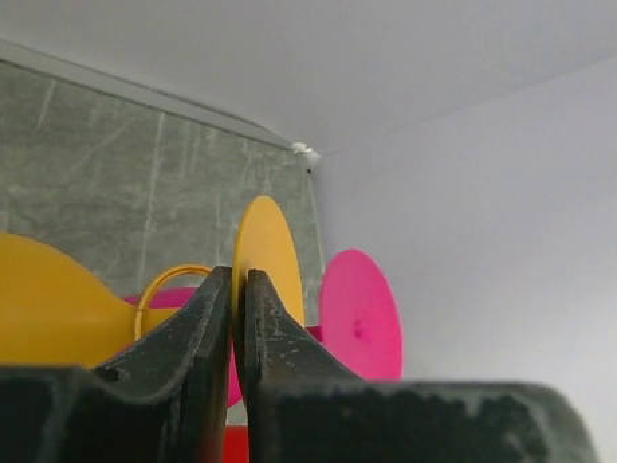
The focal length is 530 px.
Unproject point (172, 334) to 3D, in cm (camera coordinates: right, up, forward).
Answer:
(-2.5, -1.9, 9.4)

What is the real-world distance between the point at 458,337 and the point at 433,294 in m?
0.07

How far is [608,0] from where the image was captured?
592mm

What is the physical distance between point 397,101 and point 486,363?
1.325 feet

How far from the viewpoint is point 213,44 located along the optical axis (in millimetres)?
572

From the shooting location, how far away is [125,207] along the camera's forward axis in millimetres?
568

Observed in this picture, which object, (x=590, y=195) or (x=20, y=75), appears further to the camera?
(x=590, y=195)

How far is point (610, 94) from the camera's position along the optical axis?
0.73m

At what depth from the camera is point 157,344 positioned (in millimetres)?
88

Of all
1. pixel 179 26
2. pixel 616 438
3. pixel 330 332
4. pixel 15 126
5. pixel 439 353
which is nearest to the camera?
pixel 330 332

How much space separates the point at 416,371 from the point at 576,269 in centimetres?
27.8

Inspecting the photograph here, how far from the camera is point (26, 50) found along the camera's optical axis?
0.51 metres

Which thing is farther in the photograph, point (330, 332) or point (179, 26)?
point (179, 26)

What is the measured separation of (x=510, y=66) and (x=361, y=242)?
35.9 cm

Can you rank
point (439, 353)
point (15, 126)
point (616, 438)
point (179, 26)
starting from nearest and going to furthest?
point (15, 126) → point (179, 26) → point (616, 438) → point (439, 353)

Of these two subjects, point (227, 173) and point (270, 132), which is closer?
point (227, 173)

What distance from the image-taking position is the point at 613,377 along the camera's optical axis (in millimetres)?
709

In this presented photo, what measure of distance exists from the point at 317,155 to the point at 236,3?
47.4cm

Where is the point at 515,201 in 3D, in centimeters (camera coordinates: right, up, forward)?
(29.8, 4.3, 78.5)

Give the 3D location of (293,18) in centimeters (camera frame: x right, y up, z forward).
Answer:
(-1.6, 22.3, 54.2)

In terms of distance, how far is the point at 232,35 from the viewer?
1.826ft

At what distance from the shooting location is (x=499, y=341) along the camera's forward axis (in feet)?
2.58

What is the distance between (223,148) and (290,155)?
17.1 centimetres
